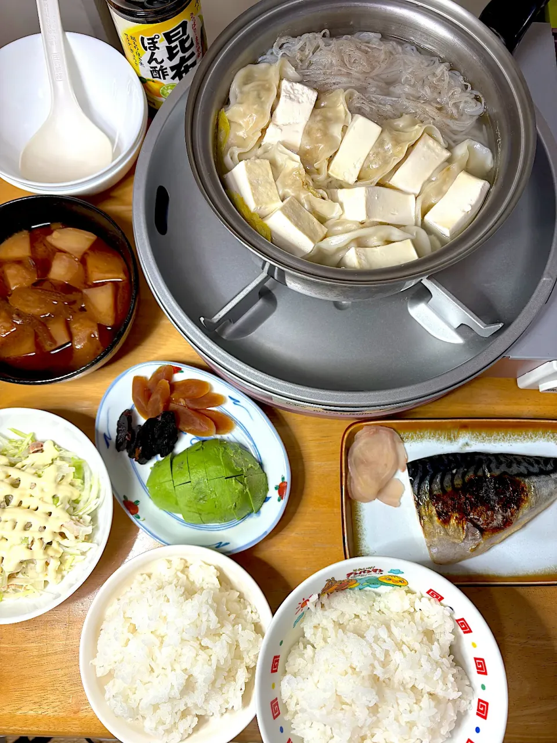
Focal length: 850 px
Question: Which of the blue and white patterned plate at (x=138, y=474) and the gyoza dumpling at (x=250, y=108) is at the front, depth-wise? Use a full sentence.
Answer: Out of the blue and white patterned plate at (x=138, y=474) and the gyoza dumpling at (x=250, y=108), closest to the camera is the gyoza dumpling.

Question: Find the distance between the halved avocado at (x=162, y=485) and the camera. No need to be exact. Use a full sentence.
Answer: In camera coordinates, the halved avocado at (x=162, y=485) has a depth of 71 cm.

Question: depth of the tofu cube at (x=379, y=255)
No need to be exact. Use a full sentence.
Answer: The distance from the camera to the tofu cube at (x=379, y=255) comes out to 62 cm.

